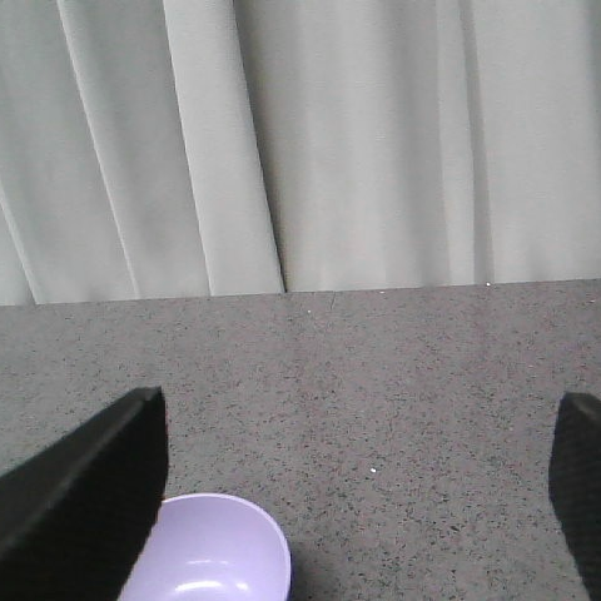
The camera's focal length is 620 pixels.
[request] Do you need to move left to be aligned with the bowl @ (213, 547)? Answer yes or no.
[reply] Yes.
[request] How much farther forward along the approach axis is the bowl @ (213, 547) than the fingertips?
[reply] About 0.210 m along the axis.
